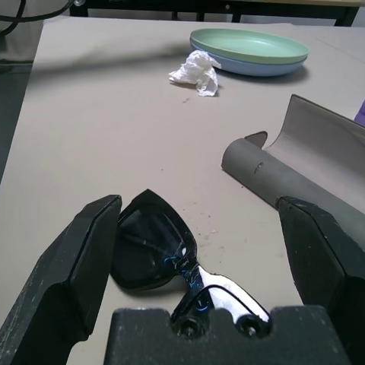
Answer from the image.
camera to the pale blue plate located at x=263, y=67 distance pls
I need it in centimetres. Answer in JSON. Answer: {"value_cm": 42}
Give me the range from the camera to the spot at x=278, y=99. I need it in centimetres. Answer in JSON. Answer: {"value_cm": 40}
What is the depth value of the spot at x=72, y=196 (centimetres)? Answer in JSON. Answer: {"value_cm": 21}
